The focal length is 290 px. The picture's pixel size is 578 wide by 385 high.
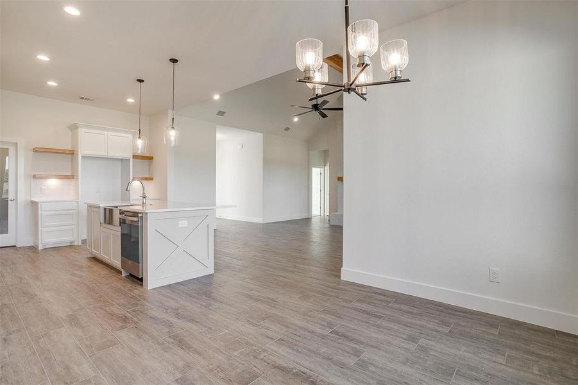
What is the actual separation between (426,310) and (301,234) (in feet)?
15.3

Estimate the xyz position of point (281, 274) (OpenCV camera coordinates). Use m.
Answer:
(-0.10, 1.12, 4.00)

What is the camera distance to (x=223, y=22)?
3.23 metres

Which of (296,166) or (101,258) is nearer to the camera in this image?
(101,258)

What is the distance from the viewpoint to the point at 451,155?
296cm

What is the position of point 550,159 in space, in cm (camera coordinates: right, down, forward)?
(221, -28, 246)

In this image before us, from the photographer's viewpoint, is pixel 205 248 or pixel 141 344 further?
pixel 205 248

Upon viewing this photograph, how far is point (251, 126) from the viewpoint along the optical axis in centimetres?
893

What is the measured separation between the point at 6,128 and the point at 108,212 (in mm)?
3397

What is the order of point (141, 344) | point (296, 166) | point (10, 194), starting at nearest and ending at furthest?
point (141, 344)
point (10, 194)
point (296, 166)

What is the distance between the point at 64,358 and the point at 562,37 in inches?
179

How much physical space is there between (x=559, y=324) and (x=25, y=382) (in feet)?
12.9

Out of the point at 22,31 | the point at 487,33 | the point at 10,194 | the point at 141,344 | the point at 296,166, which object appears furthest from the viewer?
the point at 296,166

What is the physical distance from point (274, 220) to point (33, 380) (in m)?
8.11

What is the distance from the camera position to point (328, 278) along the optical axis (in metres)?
3.79

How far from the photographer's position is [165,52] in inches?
155

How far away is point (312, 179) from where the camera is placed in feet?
39.4

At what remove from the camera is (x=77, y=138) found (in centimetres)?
590

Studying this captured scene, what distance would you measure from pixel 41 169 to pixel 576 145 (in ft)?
26.7

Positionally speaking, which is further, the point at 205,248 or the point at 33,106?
the point at 33,106

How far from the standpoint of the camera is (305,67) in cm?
231

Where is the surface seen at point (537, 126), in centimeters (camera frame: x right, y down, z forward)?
(214, -56, 251)

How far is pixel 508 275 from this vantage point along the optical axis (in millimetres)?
2664
